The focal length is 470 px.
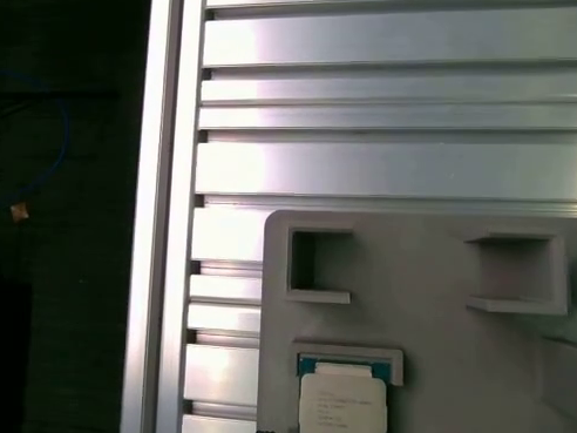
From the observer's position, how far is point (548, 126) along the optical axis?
26.9 cm

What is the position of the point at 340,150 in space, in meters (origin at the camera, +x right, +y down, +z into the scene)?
(0.029, -0.037, 0.265)

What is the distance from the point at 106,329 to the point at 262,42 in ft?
3.310

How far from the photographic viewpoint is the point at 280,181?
26.6 centimetres

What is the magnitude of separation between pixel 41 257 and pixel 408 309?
1084mm

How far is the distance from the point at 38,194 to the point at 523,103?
3.705 ft

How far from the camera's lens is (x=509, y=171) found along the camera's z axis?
0.268 metres

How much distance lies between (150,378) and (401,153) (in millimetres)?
193

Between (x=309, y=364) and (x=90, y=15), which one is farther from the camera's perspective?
(x=90, y=15)

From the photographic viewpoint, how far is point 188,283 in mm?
265

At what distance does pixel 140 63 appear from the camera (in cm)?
113.9

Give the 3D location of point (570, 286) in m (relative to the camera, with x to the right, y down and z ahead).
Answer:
(0.153, 0.038, 0.262)

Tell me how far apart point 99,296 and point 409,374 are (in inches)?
39.44

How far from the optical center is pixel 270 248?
10.20 inches

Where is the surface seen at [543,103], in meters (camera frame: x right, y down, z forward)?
(0.144, -0.064, 0.270)

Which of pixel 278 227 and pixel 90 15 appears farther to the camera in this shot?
pixel 90 15

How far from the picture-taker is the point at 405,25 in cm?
26.9

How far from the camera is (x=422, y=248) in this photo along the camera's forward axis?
0.862 ft

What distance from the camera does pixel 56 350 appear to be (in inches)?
43.33

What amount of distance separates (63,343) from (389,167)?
1084 mm

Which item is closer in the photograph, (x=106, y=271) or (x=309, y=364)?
(x=309, y=364)
